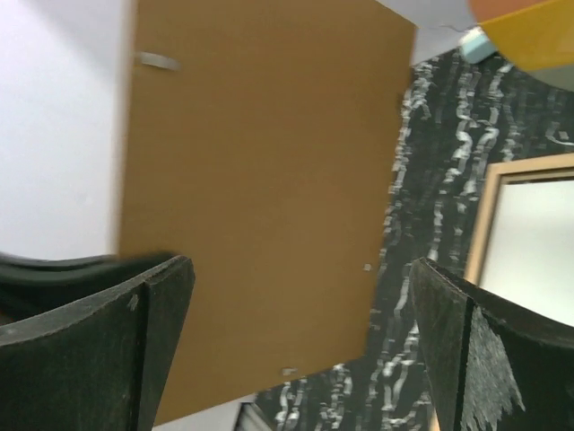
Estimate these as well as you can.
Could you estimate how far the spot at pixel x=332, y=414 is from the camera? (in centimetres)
58.7 cm

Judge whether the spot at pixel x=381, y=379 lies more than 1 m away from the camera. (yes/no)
No

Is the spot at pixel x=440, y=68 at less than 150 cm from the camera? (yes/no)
Yes

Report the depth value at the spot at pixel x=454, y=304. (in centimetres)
9.9 cm

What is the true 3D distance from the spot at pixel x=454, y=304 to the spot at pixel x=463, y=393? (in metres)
0.022 m

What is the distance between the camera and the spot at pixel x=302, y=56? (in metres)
0.343 m

